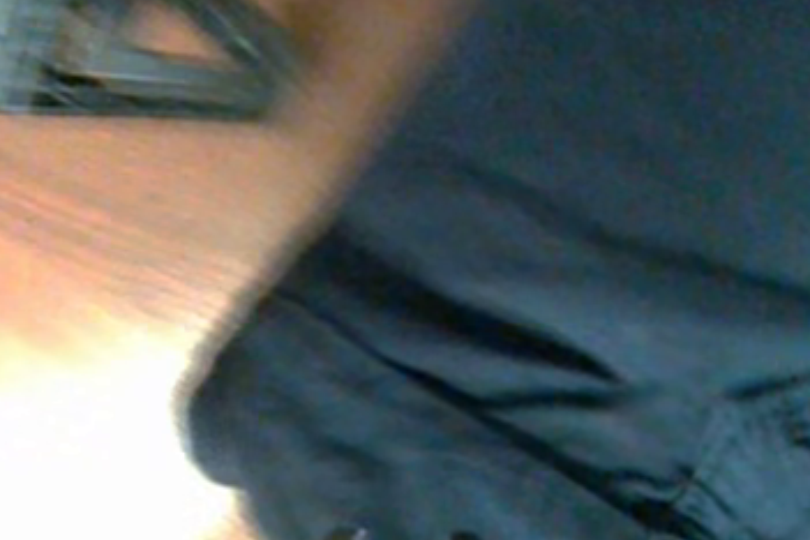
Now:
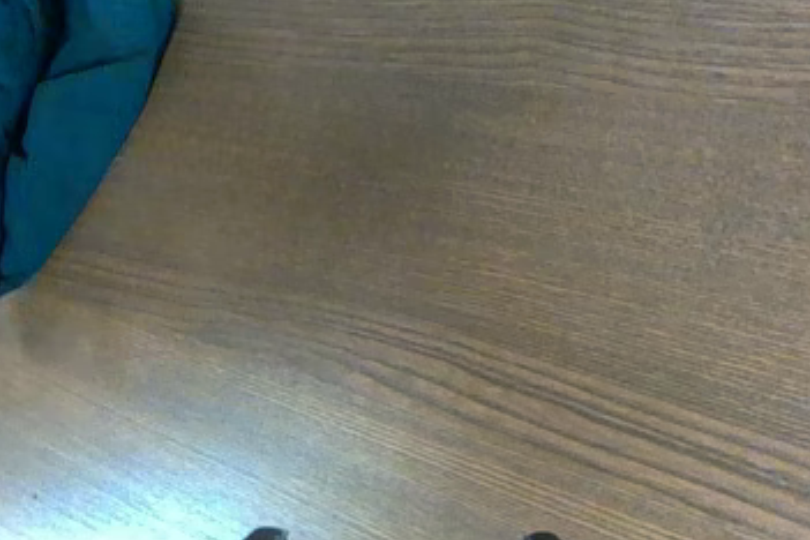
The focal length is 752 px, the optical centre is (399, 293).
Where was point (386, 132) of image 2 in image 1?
[328, 15]
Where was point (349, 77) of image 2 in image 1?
out of view
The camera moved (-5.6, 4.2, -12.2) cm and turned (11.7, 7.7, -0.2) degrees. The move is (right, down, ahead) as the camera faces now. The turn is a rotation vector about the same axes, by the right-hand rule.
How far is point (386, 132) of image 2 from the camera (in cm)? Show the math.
In image 1: (328, 15)
Lens distortion: small
Without the rotation = (328, 15) rotated by (-11.7, -7.7, 0.2) degrees = (231, 175)
Parallax in x = 231 - 386 = -155 px
Pixels from centre = 231 - 399 = -168 px
Depth = (focal length * move right - pixels from centre * move ahead) / parallax = (752 * (-5.6) - (-168) * (-12.2)) / (-155) = (-4211.2 - 2049.6) / (-155) = -6260.8 / (-155) = 40.4 cm
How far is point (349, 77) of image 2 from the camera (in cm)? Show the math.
In image 1: out of view, so can't triangulate
Estimated depth ~ 42.4 cm
